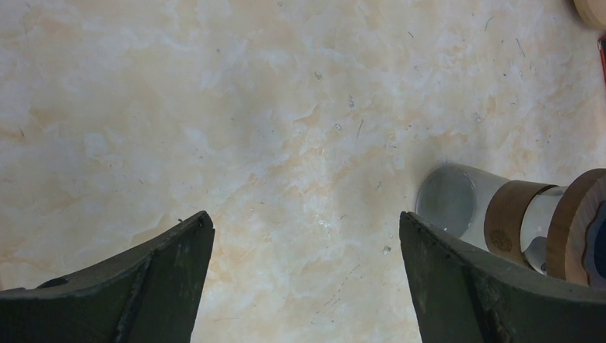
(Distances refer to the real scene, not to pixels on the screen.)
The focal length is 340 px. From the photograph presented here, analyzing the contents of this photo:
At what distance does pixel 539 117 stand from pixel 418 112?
18.2 centimetres

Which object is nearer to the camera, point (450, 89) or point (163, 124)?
point (163, 124)

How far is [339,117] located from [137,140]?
0.162m

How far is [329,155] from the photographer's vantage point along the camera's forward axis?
295 mm

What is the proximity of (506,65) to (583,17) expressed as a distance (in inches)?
4.70

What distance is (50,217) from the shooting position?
0.725ft

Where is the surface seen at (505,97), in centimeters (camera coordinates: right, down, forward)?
(22.5, -8.2, 37.0)

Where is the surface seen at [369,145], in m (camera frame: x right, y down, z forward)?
(0.061, -0.024, 0.309)

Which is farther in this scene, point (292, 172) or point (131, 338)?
point (292, 172)

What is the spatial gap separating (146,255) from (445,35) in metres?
0.341

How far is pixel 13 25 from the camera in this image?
0.680 feet

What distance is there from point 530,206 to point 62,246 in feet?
1.078

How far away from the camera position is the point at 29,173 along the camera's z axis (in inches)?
8.48

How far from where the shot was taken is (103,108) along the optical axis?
22.8cm

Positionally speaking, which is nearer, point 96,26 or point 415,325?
point 96,26

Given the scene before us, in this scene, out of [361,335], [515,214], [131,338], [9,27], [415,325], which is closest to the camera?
[131,338]

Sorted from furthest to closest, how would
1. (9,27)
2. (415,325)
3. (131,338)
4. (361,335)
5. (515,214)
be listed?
1. (415,325)
2. (361,335)
3. (515,214)
4. (9,27)
5. (131,338)

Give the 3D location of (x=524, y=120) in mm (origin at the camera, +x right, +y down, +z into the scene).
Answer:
(257, -59, 385)

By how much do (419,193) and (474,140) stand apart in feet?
0.297

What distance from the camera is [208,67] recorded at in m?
0.252

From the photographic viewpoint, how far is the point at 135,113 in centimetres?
23.6

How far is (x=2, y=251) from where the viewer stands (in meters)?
0.213

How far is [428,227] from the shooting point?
119 mm
